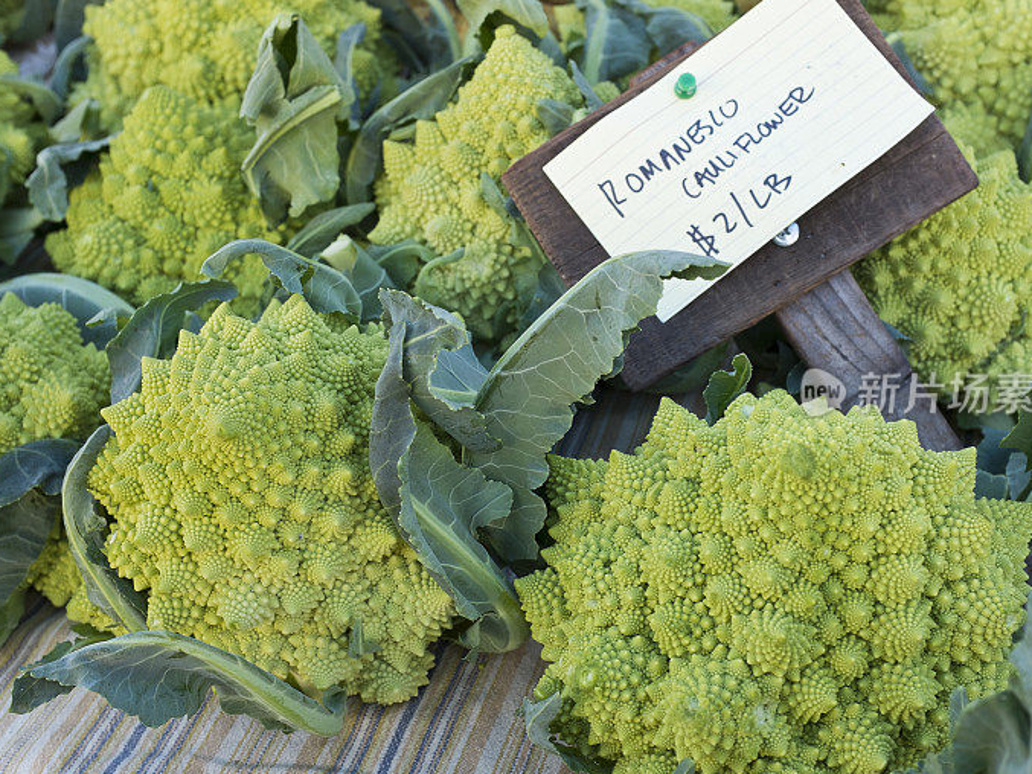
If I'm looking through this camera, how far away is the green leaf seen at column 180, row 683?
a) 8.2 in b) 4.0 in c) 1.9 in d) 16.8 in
d
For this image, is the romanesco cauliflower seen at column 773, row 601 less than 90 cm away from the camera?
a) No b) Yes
b
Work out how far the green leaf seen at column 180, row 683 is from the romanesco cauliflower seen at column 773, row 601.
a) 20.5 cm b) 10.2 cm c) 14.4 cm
a
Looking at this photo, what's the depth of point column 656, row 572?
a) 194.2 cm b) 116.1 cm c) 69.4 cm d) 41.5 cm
d
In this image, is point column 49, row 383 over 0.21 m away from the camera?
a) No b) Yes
b
